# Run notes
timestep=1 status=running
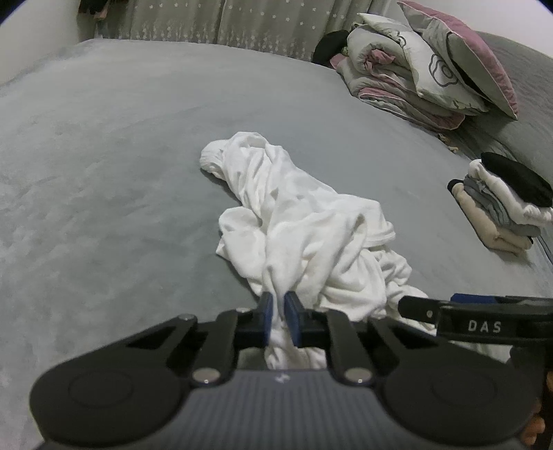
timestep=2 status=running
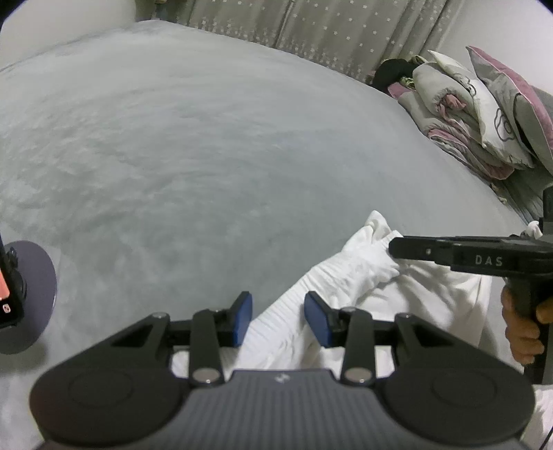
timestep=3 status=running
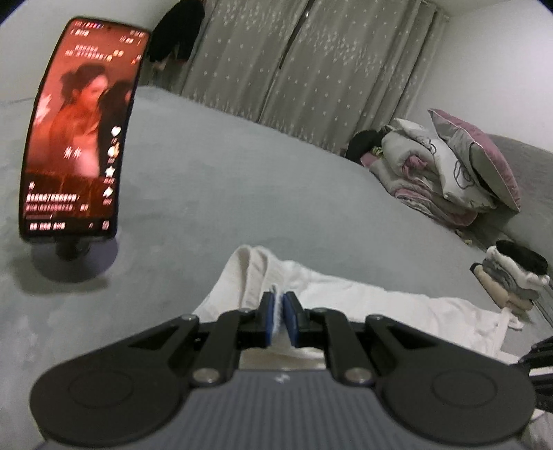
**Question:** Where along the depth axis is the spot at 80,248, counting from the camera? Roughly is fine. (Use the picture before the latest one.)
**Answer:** 14 cm

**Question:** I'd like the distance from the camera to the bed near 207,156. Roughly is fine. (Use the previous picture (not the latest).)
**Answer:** 25 cm

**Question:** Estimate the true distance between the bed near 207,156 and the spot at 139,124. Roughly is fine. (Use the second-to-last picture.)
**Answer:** 10 cm

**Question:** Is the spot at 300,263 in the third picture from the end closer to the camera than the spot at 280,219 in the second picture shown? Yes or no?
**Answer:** Yes

